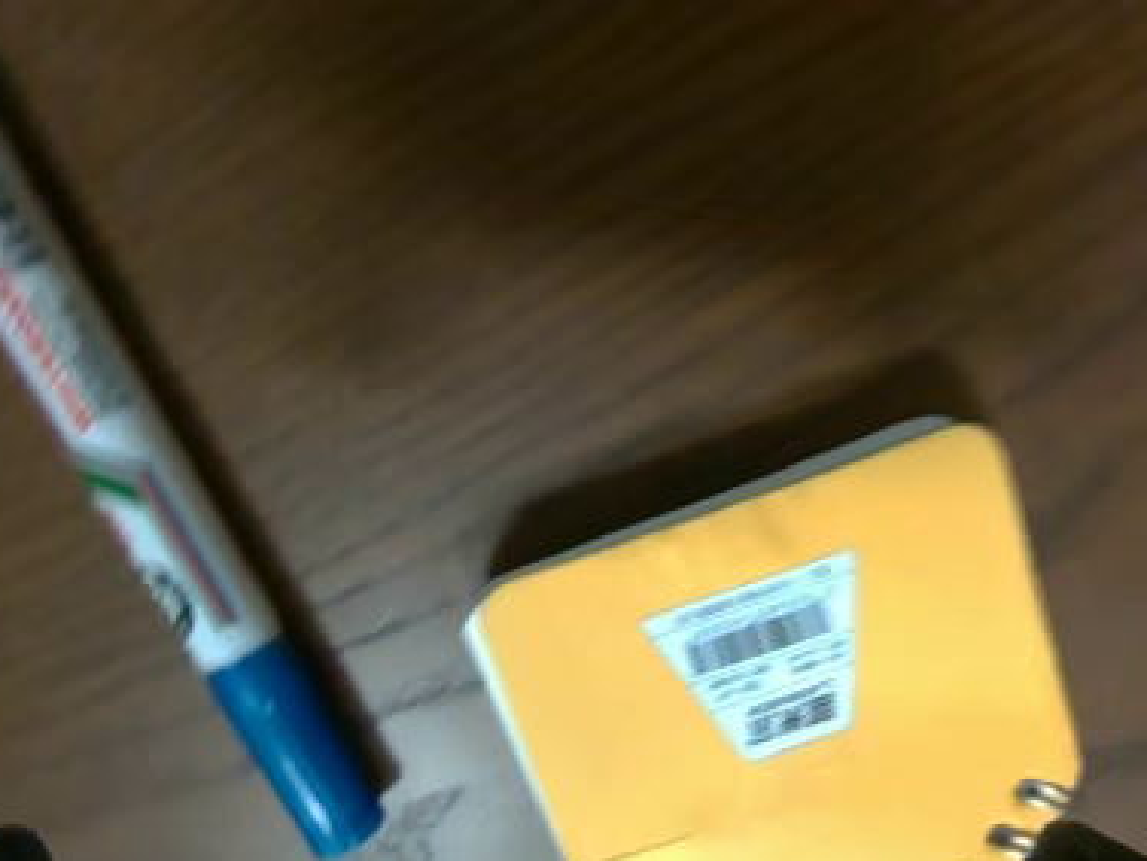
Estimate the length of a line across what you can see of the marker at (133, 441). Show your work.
Physical size: about 1.4 cm
Endpoints: (82, 474), (162, 424)
Size in the image = sqrt((162 - 82)^2 + (474 - 424)^2) = 94 px
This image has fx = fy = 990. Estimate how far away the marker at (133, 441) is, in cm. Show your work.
Distance from the camera = focal length * physical size / size in the image = 990 * 1.4 / 94 = 14.7 cm
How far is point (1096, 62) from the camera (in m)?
0.137
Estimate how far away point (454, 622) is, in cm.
16.8
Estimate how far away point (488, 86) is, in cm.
14.4
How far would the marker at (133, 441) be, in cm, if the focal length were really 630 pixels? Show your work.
Distance from the camera = focal length * physical size / size in the image = 630 * 1.4 / 94 = 9.4 cm
